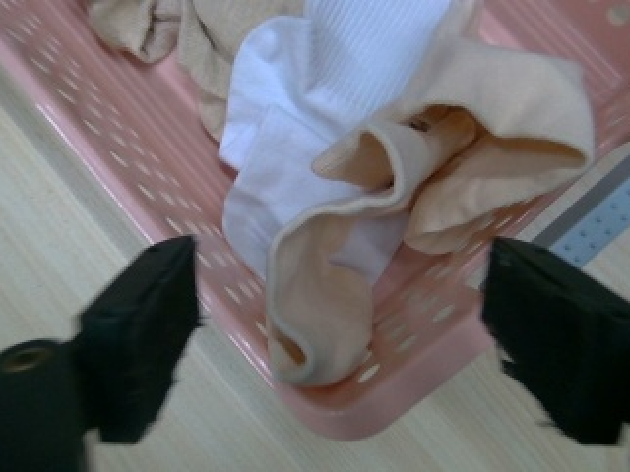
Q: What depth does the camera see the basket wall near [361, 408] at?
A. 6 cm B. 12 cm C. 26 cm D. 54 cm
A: B
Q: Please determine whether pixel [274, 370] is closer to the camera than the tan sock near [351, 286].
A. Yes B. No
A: A
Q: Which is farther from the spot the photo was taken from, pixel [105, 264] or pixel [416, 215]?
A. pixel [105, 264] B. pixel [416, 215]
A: A
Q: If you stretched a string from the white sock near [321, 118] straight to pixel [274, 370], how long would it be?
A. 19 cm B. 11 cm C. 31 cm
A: B
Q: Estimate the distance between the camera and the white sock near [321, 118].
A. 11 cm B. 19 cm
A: B
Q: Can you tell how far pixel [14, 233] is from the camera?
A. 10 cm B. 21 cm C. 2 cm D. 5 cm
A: B
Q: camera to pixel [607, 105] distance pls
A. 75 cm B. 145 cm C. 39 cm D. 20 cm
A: D
